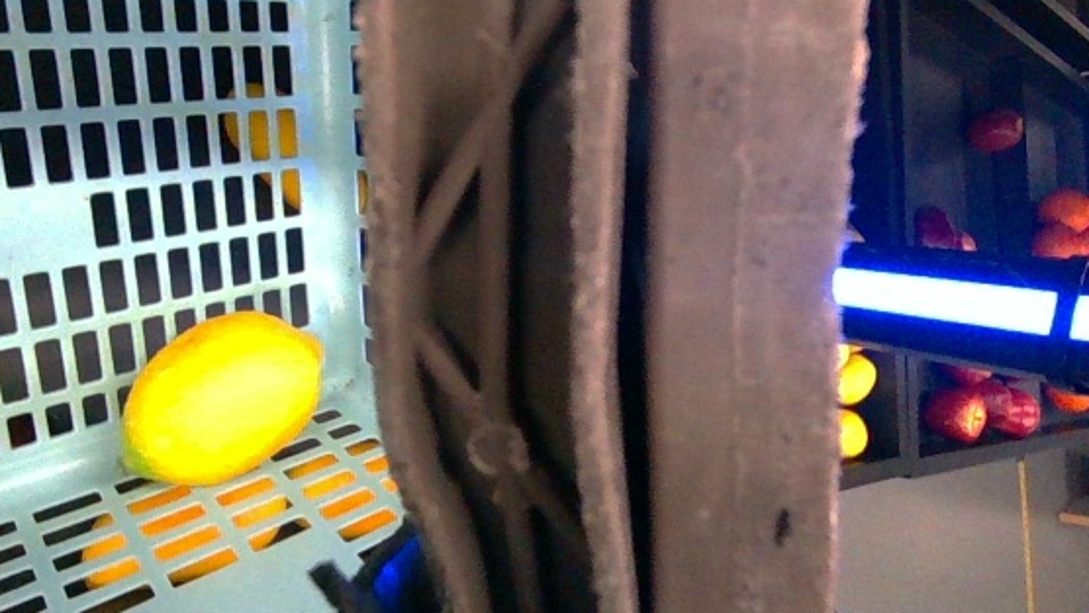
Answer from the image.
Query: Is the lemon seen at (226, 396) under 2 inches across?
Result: nope
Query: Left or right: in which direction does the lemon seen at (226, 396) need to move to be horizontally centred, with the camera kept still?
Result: right
